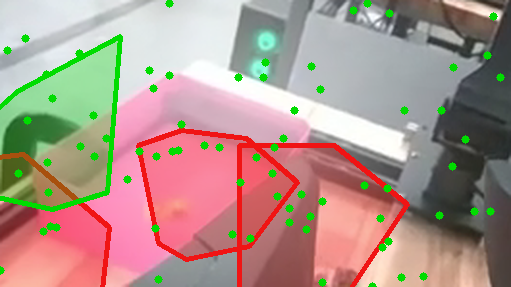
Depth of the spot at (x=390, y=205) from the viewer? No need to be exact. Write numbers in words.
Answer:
seventy-three centimetres
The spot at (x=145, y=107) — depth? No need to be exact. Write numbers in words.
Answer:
seventy-four centimetres
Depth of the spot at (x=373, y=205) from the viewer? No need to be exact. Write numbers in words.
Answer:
seventy-three centimetres
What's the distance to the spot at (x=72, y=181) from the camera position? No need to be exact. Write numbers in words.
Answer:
sixty-four centimetres
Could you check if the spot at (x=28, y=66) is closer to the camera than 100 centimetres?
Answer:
nope
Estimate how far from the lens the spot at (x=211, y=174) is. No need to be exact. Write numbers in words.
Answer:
seventy-two centimetres
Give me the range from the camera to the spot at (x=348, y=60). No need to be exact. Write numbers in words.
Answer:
one hundred sixty-nine centimetres
